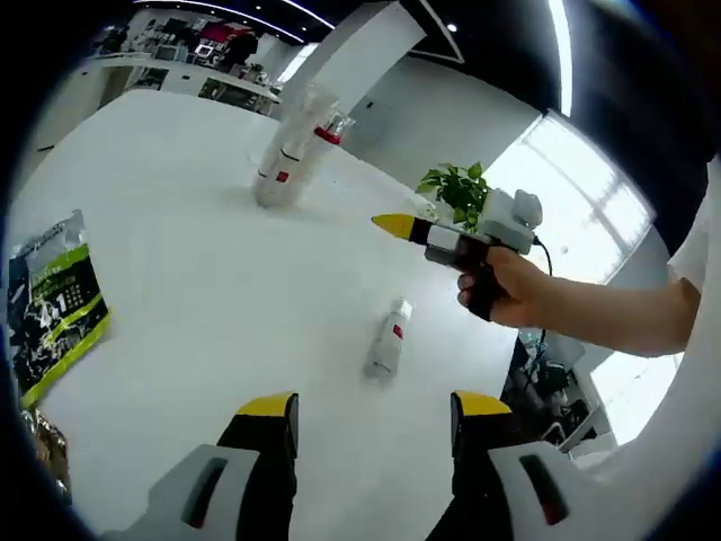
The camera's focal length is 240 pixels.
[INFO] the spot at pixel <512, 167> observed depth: 1.950 metres
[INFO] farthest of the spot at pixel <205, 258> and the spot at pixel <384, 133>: The spot at pixel <384, 133>
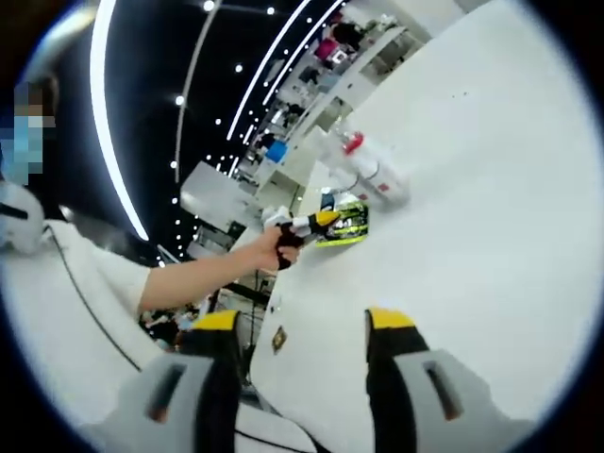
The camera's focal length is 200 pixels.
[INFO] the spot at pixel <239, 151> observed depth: 5.229 metres
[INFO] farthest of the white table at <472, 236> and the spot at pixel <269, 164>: The spot at pixel <269, 164>
